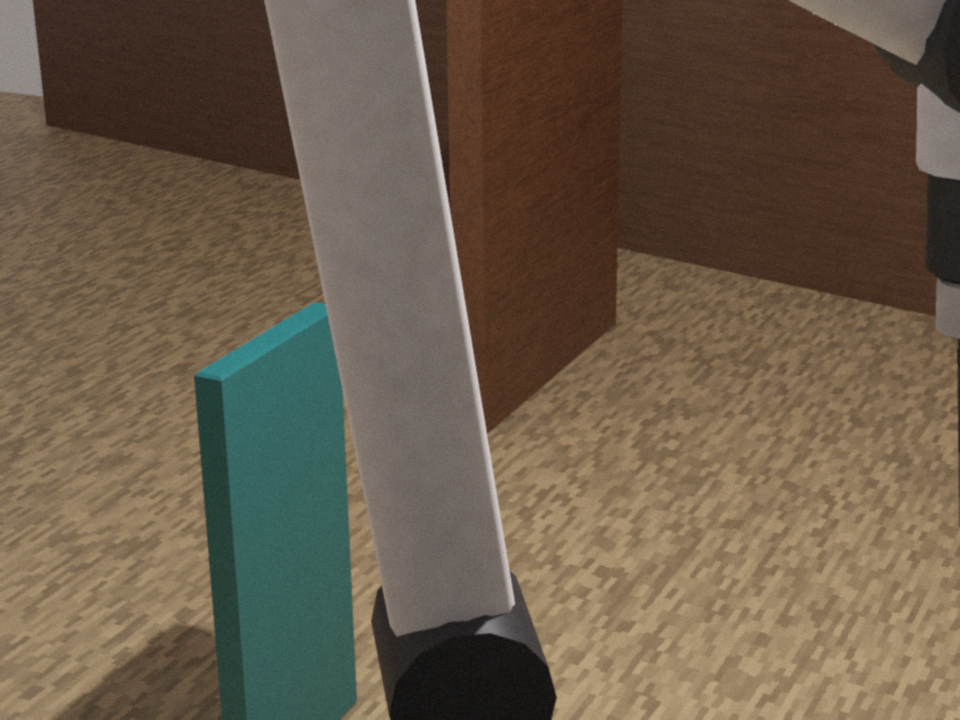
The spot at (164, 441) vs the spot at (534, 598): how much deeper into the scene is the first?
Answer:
around 0.63 metres
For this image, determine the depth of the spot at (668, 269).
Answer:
around 4.67 metres
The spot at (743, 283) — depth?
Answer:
around 4.56 metres
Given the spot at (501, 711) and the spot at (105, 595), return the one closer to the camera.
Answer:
the spot at (501, 711)
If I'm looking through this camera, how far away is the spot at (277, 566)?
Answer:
around 2.46 metres
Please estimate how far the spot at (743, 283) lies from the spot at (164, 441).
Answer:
around 1.68 metres
